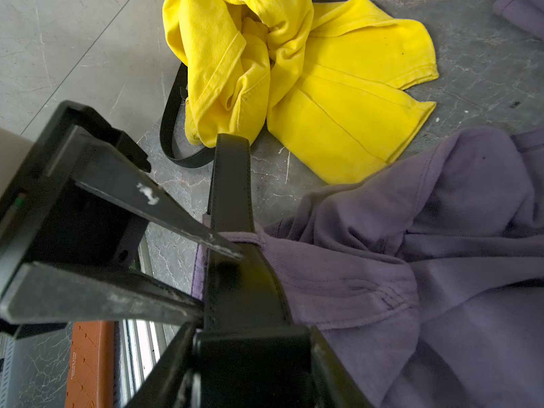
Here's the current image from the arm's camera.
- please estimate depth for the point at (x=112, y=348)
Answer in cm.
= 37.0
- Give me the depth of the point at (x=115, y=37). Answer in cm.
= 48.6
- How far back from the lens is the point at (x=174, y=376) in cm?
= 6.5
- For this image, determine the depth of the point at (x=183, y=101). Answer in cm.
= 54.4
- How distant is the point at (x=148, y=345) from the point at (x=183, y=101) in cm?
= 48.9
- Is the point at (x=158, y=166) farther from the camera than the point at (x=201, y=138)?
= Yes
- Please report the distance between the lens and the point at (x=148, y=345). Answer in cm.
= 35.6
